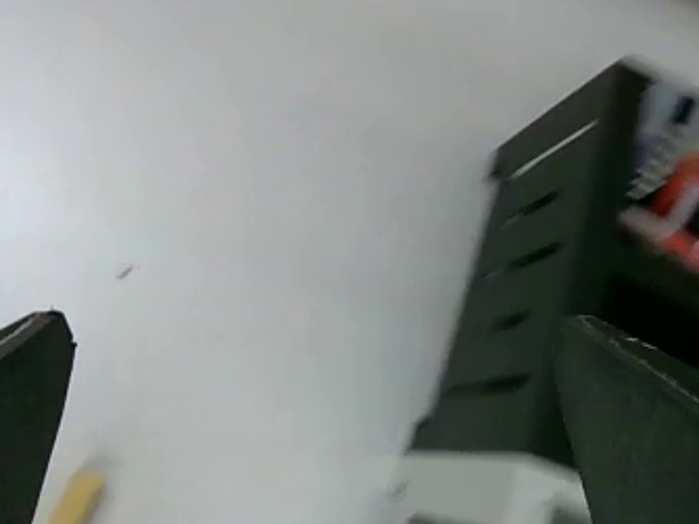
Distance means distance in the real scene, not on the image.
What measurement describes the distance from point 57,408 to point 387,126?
0.362 meters

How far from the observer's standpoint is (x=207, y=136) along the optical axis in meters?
0.450

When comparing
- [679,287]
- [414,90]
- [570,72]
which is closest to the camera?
[679,287]

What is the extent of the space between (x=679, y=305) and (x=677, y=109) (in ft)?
0.303

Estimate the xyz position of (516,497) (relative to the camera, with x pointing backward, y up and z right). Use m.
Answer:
(-0.319, -0.089, 0.063)

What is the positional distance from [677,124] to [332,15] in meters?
0.211

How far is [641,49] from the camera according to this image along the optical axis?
0.557m

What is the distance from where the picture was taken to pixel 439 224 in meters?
0.481

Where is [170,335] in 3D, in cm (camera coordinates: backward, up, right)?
(-42.0, -3.7, -9.2)

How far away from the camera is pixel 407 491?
402mm

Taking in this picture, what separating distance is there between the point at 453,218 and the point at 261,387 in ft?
0.493

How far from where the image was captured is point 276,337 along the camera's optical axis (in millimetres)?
438

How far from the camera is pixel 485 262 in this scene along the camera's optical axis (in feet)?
1.414

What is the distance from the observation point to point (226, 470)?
1.361ft

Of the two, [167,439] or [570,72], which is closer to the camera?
[167,439]

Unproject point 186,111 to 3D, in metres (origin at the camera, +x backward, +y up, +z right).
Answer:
(-0.449, 0.083, -0.090)

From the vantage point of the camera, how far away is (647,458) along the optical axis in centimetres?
11.1

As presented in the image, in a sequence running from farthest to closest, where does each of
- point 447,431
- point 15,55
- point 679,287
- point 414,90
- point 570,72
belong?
point 570,72
point 414,90
point 15,55
point 447,431
point 679,287

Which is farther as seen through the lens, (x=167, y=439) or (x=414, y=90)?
(x=414, y=90)

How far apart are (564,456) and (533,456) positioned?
0.015 metres

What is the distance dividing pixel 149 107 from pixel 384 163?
5.44 inches

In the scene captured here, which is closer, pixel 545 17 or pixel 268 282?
pixel 268 282

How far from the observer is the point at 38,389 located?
136 millimetres
